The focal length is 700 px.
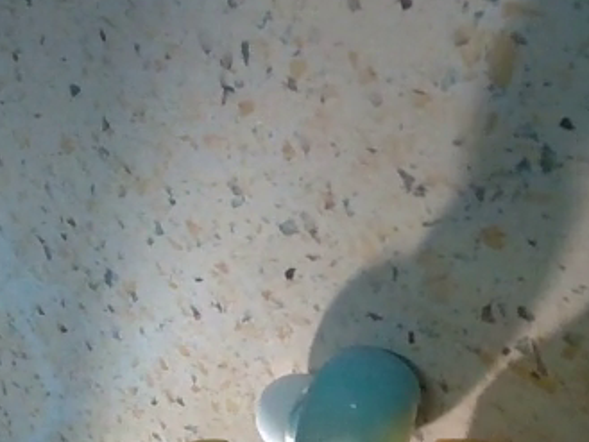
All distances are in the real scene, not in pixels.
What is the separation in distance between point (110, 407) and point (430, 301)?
0.287 ft

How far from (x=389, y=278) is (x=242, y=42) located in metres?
0.04

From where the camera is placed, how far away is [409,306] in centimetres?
9.0

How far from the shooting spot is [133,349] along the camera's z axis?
13.6cm

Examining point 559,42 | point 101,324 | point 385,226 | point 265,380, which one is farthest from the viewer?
point 101,324

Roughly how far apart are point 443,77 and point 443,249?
0.068ft

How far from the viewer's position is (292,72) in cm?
9.1

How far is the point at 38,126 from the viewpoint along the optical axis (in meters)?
0.13

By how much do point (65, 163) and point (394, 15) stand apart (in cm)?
7.7

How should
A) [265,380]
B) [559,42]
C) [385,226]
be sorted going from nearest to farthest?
[559,42], [385,226], [265,380]

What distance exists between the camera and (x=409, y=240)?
0.286 feet

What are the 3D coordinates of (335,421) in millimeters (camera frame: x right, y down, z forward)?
(5, 25, 87)

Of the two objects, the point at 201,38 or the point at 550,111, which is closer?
the point at 550,111

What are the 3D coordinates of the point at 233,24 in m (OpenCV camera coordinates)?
(-0.008, -0.027, 0.096)

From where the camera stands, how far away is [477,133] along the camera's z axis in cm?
7.7

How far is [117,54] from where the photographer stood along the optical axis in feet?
0.37

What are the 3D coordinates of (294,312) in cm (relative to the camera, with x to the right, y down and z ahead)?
(0.0, 1.4, 10.4)

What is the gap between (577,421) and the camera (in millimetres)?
80

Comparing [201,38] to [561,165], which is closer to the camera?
[561,165]

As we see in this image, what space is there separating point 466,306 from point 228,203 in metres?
0.04

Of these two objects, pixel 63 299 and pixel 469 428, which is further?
pixel 63 299

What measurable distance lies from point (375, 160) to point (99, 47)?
55 mm

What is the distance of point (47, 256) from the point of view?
0.15 meters
